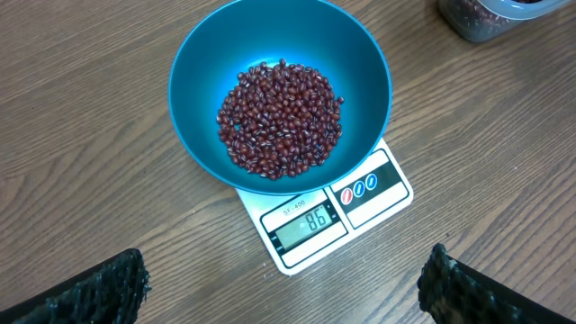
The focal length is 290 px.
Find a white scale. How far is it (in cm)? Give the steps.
Position in the image: (307, 223)
Opposite edges: (260, 234), (397, 163)
Apparent span = √((397 - 260)² + (234 - 163)²) = 154 px
True span ≈ 15.2 cm
Distance = focal length · true span / apparent span = 290 · 15.2 / 154 = 28.6 cm
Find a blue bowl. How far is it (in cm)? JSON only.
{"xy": [256, 31], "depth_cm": 26.7}
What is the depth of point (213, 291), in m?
0.276
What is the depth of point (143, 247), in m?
0.284
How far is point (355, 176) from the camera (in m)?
0.288
